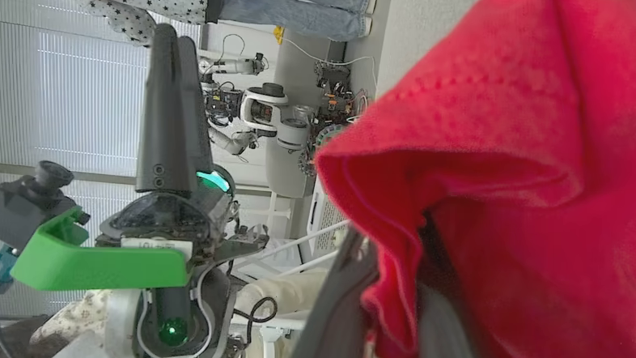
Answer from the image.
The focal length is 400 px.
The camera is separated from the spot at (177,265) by 210 mm.
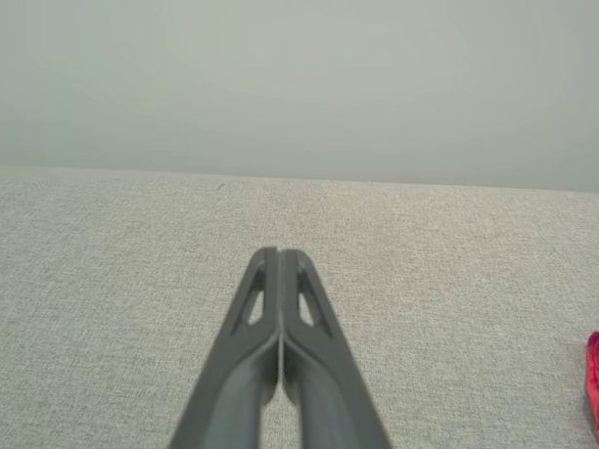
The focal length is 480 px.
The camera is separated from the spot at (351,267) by 362 mm.
